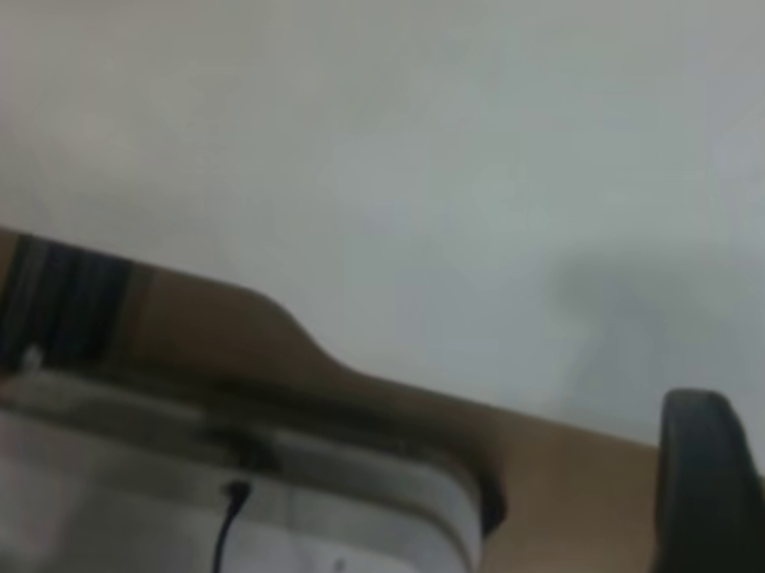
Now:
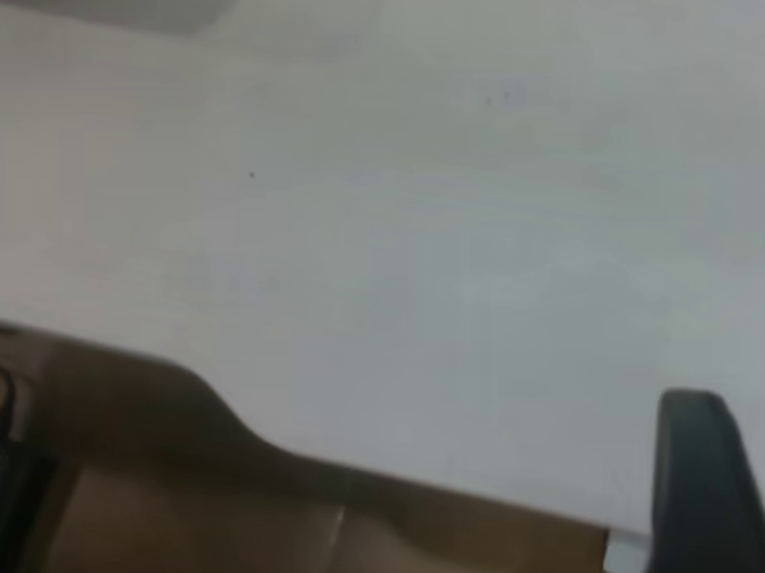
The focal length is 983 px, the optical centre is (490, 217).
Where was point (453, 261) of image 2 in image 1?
[510, 203]
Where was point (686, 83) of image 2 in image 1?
[748, 14]
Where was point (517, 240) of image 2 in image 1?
[572, 182]
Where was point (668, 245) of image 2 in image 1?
[717, 187]
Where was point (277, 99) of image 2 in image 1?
[338, 36]
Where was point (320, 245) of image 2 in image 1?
[385, 187]
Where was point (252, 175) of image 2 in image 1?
[318, 117]
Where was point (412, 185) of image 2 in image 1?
[471, 126]
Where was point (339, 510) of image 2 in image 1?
hidden
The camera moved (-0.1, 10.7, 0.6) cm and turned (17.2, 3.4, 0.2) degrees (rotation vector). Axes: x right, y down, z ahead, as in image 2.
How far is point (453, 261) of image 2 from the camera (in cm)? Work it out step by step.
In image 1: (510, 203)
Lens distortion: small
With the camera's turn undone = (510, 203) rotated by (-17.2, -3.4, -0.2) degrees = (451, 506)
Parallax in y = 506 - 261 = 245 px
Pixels from centre = 506 - 217 = 289 px
Depth = (focal length * move down - pixels from centre * move ahead) / parallax = (983 * 10.7 - 289 * 0.6) / 245 = (10518.1 - 173.4) / 245 = 10344.7 / 245 = 42.2 cm
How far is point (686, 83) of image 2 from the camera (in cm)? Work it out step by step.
In image 1: (748, 14)
Lens distortion: small
With the camera's turn undone = (748, 14) rotated by (-17.2, -3.4, -0.2) degrees = (682, 312)
Parallax in y = 312 - 83 = 229 px
Pixels from centre = 312 - 217 = 95 px
Depth = (focal length * move down - pixels from centre * move ahead) / parallax = (983 * 10.7 - 95 * 0.6) / 229 = (10518.1 - 57) / 229 = 10461.1 / 229 = 45.7 cm
